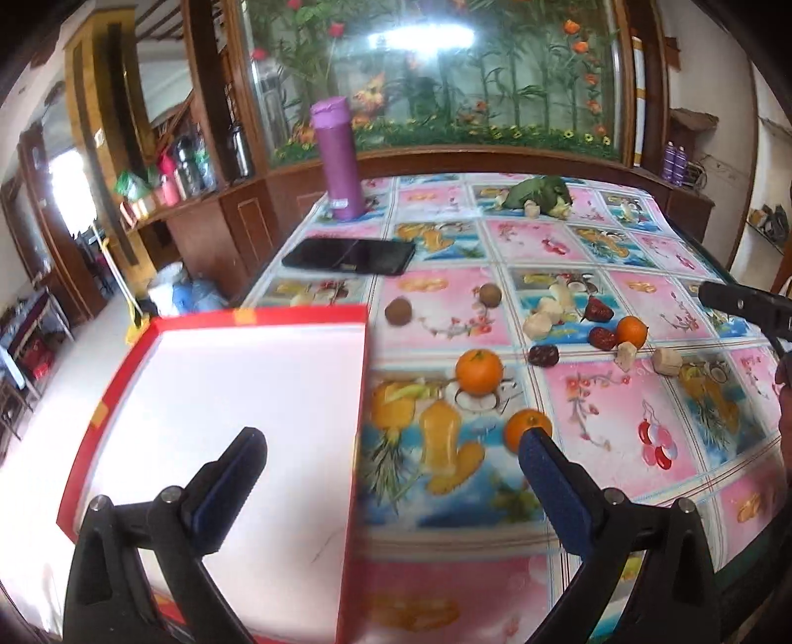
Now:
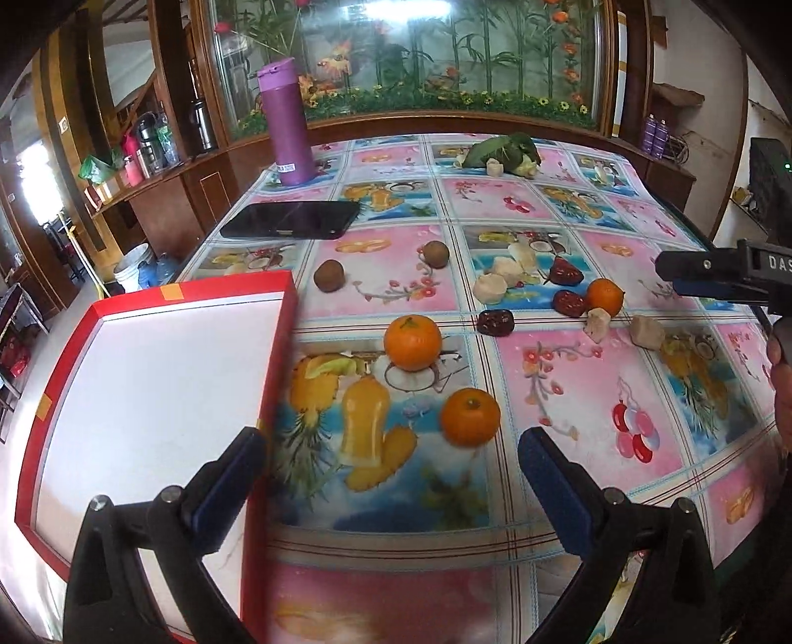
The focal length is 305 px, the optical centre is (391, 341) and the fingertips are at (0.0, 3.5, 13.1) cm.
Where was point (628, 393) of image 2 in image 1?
[651, 413]
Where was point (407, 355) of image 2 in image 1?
[476, 383]
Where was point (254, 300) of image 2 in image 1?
[329, 330]
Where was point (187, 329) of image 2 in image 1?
[261, 352]
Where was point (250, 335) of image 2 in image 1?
[337, 362]
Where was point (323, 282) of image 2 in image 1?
[395, 317]
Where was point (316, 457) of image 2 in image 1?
[399, 468]
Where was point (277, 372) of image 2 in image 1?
[364, 396]
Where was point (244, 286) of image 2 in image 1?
[321, 317]
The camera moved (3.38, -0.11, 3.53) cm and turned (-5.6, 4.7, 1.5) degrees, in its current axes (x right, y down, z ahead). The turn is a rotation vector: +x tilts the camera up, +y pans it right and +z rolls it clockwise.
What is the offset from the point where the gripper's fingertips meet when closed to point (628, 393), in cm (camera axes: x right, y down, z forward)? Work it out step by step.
Same point in image 1: (651, 413)
Lens distortion: too large to triangulate
Depth: about 16.3 cm
Right of the camera: about 16.6 cm
Down from the camera: about 3.6 cm
Offset = (right, down, depth) - fingertips = (16.6, 3.6, 16.3) - (0.0, 3.5, 13.1) = (16.6, 0.1, 3.2) cm
If I closed now, would that point be between the fingertips? no
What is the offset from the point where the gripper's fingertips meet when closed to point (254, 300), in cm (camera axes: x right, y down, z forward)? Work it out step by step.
Same point in image 1: (329, 330)
Lens distortion: too large to triangulate
Depth: about 23.8 cm
Right of the camera: about -11.6 cm
Down from the camera: about -3.5 cm
Offset = (right, down, depth) - fingertips = (-11.6, -3.5, 23.8) - (0.0, 3.5, 13.1) = (-11.6, -7.0, 10.7) cm
If I closed now, would that point be between the fingertips? no
